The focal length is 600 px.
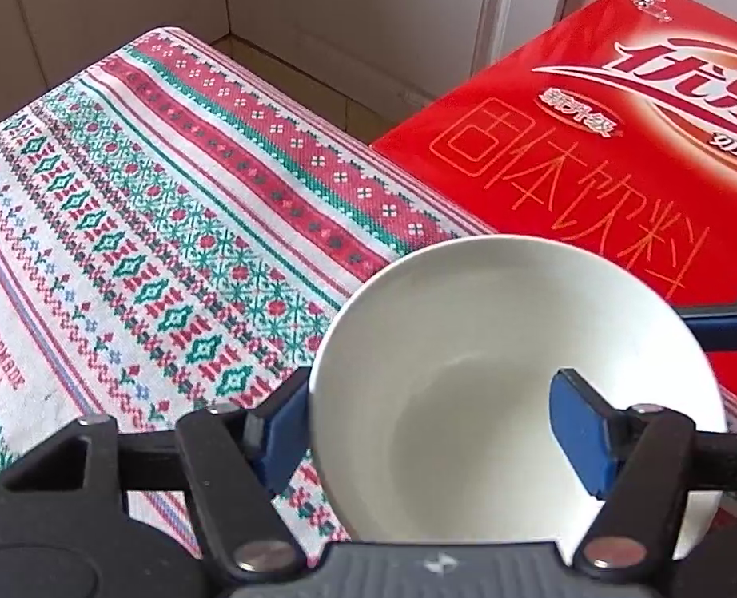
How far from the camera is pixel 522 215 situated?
10.42 inches

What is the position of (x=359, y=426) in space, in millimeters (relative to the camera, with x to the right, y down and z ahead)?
(-3, 35, 161)

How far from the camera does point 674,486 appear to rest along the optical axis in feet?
0.233

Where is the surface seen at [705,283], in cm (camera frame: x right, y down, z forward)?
(15.5, -0.5, 24.4)

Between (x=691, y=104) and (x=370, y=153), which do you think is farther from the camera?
(x=691, y=104)

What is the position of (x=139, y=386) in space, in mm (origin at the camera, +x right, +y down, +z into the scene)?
(-84, 33, 206)

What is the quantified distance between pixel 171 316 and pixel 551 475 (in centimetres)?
14.8

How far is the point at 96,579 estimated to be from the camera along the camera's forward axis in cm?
5.6

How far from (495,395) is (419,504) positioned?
0.042 m

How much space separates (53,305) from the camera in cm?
22.4

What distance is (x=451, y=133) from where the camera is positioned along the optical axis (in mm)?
293

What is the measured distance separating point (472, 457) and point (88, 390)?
14.0cm

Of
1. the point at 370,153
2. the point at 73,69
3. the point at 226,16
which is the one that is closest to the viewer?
the point at 370,153

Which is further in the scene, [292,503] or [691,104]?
[691,104]

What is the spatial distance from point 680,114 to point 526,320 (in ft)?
0.722

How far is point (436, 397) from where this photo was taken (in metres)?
0.178

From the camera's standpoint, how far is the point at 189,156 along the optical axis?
0.268m

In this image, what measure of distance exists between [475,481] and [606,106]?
0.238 meters

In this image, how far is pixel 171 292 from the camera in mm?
230

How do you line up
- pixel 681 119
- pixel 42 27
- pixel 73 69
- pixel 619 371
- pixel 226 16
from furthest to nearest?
1. pixel 226 16
2. pixel 73 69
3. pixel 42 27
4. pixel 681 119
5. pixel 619 371

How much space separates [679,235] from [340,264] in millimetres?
162

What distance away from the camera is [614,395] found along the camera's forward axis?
0.169m

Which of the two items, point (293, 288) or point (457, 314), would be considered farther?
point (293, 288)
